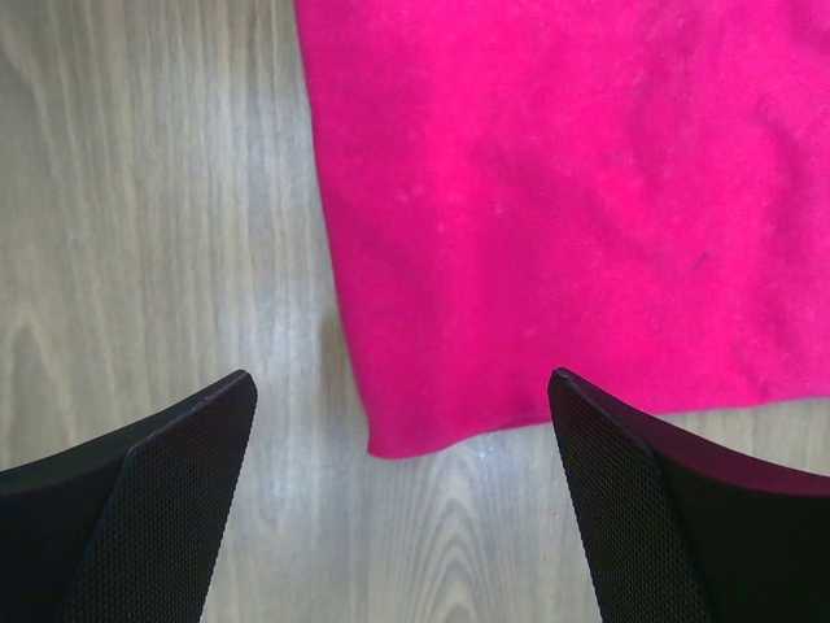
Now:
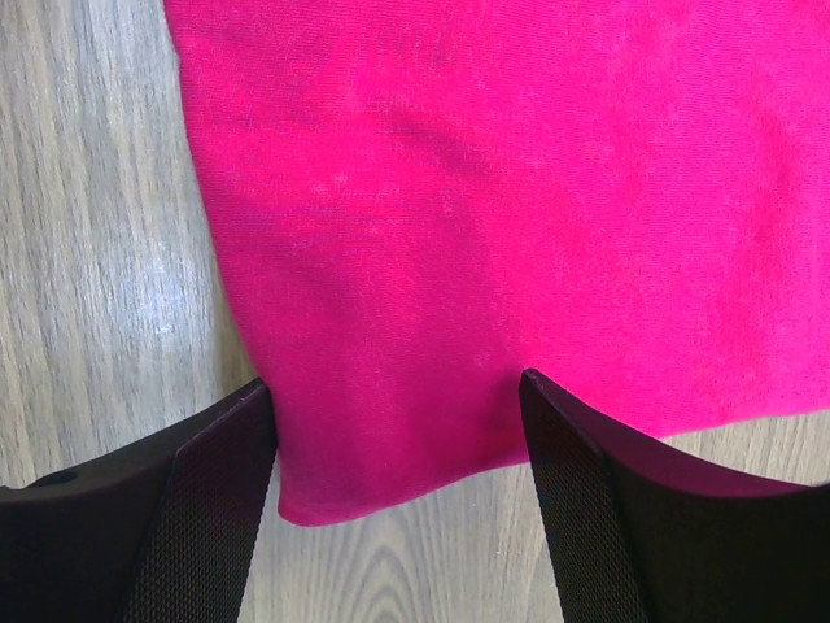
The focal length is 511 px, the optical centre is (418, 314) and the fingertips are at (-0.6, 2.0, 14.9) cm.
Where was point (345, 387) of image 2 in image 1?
[417, 344]
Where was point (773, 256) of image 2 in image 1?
[795, 245]
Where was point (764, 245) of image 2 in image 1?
[785, 236]
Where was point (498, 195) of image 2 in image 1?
[540, 198]
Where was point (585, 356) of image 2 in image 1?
[622, 333]
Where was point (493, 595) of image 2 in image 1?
[553, 557]
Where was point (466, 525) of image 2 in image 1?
[526, 487]
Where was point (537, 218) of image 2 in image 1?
[572, 216]
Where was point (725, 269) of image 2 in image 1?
[749, 257]
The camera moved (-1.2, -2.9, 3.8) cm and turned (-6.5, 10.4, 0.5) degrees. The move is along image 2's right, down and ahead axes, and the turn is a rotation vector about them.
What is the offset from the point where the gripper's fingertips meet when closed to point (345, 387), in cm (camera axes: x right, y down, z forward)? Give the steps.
In image 1: (417, 344)
Lens distortion: small
With the camera's turn undone = (417, 344) rotated by (6.5, -10.4, -0.5) degrees = (323, 286)
Shift in y = 286 − 387 = -101 px
Pixels from centre = 286 − 314 = -28 px
Depth = (focal length × move down − pixels from centre × move ahead) / shift = (511 × (-2.9) − (-28) × 3.8) / (-101) = (-1481.9 − (-106.4)) / (-101) = -1375.5 / (-101) = 13.6 cm
Right of the camera = (x − centre x) × depth / focal length = (345 − 418) × 13.6 / 511 = -1.9 cm
Down from the camera = (y − centre y) × depth / focal length = (387 − 314) × 13.6 / 511 = 1.9 cm
From the fingertips = (right, down, depth) − fingertips = (-1.9, 1.9, 13.6) − (-0.6, 2.0, 14.9) = (-1.3, -0.1, -1.3) cm
Would closing now pinch that exact spot? maybe
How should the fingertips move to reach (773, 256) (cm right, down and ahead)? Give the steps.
In image 1: (795, 245)
Lens distortion: small
With the camera's turn undone = (795, 245) rotated by (6.5, -10.4, -0.5) degrees = (673, 193)
Shift in x = 673 − 773 = -100 px
Pixels from centre = 673 − 418 = 255 px
Depth = (focal length × move right − pixels from centre × move ahead) / shift = (511 × (-1.2) − 255 × 3.8) / (-100) = (-613.2 − 969) / (-100) = -1582.2 / (-100) = 15.8 cm
Right of the camera = (x − centre x) × depth / focal length = (773 − 418) × 15.8 / 511 = 11.0 cm
Down from the camera = (y − centre y) × depth / focal length = (256 − 314) × 15.8 / 511 = -1.8 cm
From the fingertips = (right, down, depth) − fingertips = (11.0, -1.8, 15.8) − (-0.6, 2.0, 14.9) = (11.6, -3.8, 0.9) cm
Would closing now pinch that exact spot? no
